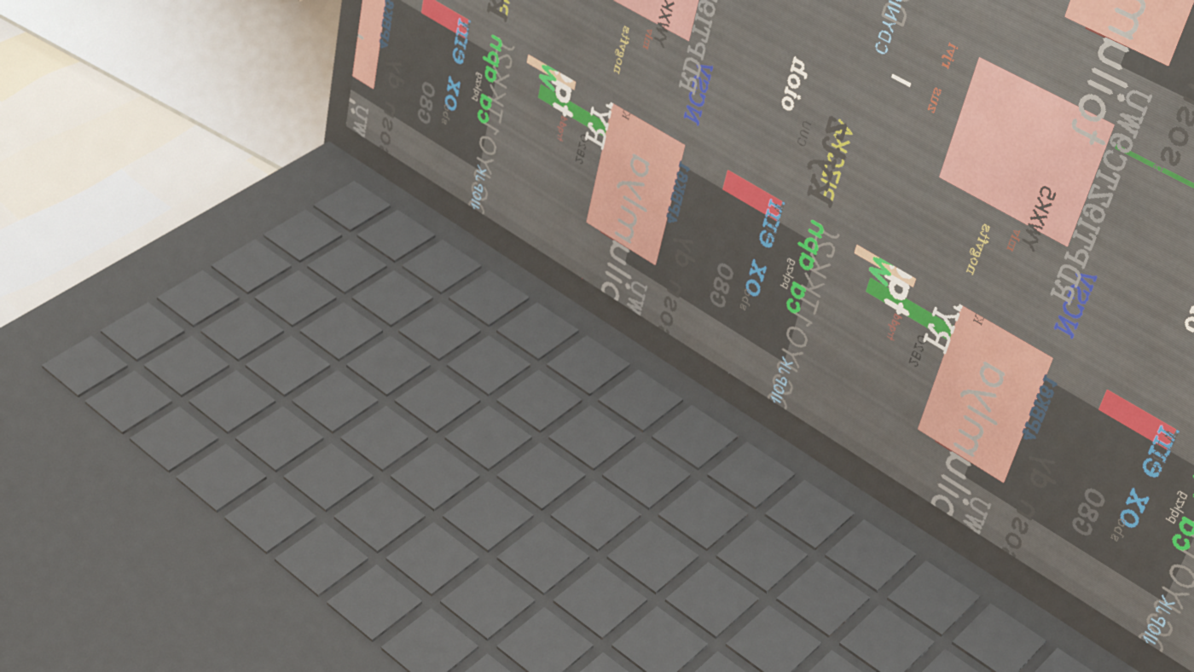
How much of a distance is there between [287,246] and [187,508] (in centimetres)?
10.0

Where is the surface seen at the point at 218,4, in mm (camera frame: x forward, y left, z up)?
(650, 131, 114)

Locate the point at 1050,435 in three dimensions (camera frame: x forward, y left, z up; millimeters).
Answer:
(437, -105, -23)

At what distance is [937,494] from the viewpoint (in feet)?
1.521

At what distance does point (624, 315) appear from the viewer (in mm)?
516

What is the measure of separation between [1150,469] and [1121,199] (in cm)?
6.3

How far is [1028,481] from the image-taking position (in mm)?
445

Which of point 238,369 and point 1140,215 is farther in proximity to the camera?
point 238,369

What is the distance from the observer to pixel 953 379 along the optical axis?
1.475 feet

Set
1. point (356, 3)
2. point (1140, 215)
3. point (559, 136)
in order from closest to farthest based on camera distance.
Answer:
point (1140, 215), point (559, 136), point (356, 3)

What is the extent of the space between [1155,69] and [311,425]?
0.749 feet

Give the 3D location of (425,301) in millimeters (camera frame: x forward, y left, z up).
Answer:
(524, 48, 10)

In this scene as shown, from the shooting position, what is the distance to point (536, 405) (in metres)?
0.496

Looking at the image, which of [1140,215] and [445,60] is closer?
[1140,215]

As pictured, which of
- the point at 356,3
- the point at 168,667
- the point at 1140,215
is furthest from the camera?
the point at 356,3

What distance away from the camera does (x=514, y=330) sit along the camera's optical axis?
0.517 metres

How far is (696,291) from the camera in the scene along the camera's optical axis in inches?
19.51

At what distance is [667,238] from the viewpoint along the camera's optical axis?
49.6cm

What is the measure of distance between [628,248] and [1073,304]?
0.431 feet

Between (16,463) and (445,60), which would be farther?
(445,60)

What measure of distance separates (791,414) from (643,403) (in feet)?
0.130

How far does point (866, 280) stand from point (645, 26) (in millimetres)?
87

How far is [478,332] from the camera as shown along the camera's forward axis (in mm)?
516
